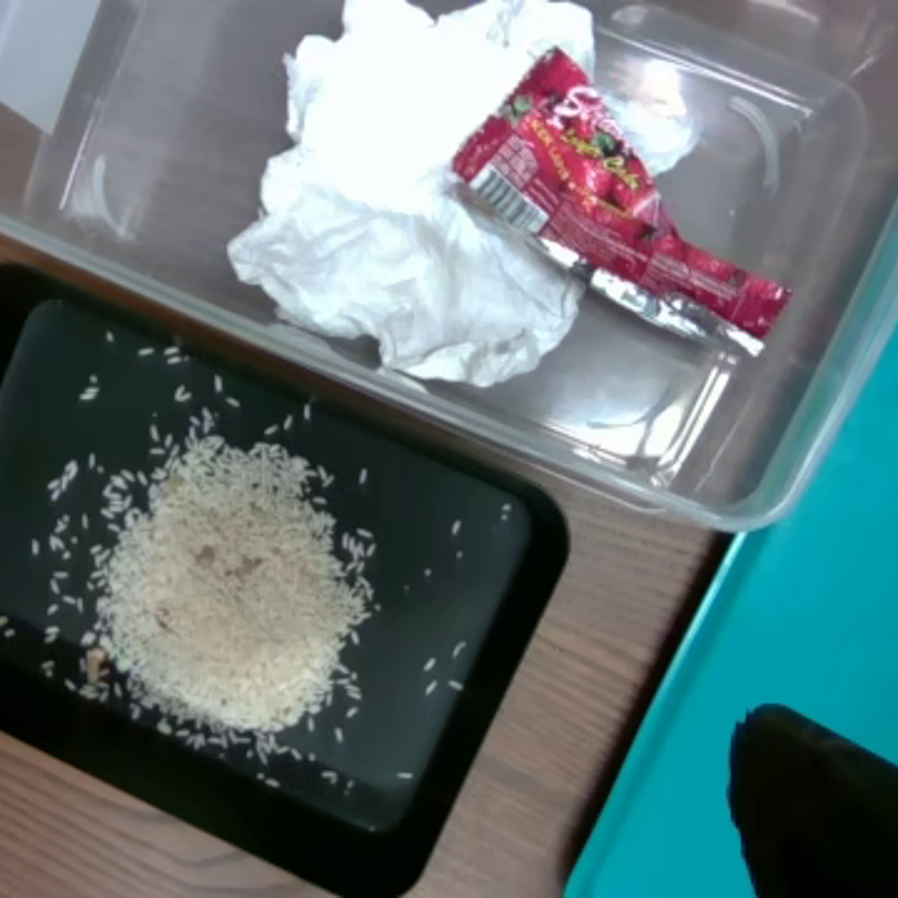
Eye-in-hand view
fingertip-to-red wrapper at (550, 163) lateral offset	77 mm right.
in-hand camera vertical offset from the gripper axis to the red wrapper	35 mm up.
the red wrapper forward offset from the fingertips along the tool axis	260 mm.
